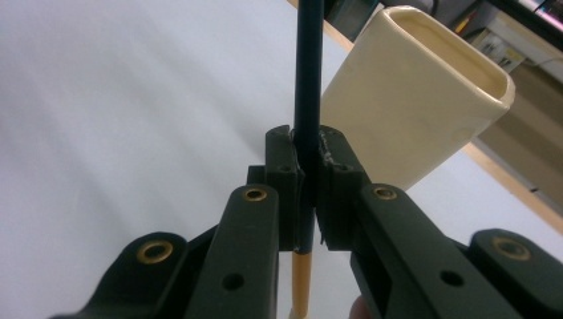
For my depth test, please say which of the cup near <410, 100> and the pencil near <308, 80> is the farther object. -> Looking at the cup near <410, 100> and the pencil near <308, 80>, the one further back is the cup.
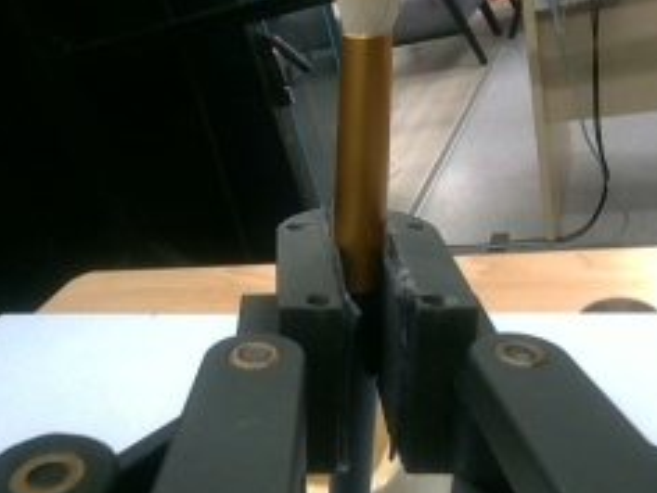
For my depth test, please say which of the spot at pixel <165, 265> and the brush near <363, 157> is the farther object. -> Looking at the spot at pixel <165, 265> and the brush near <363, 157>, the one further back is the spot at pixel <165, 265>.
